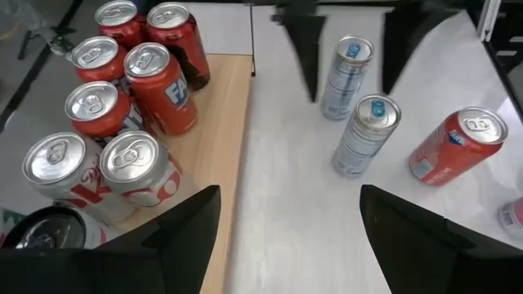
[request] Should the gripper head left in the camera's view if it wants to get sideways closer to the pale can at (140, 170)?
[reply] yes
[request] If the image is split into two equal columns numbered 0 and 1 from the right, which holds the pale can at (140, 170), column 0 or column 1?
[reply] column 1
[request] Cropping away the upper part of the picture bit by bit, which of the silver can at (374, 118) or the pale can at (140, 170) is the last to remain?
[reply] the pale can
[request] Judging by the camera image, is 'the gripper is not to the right of the silver can at (374, 118)' false or true?
[reply] true
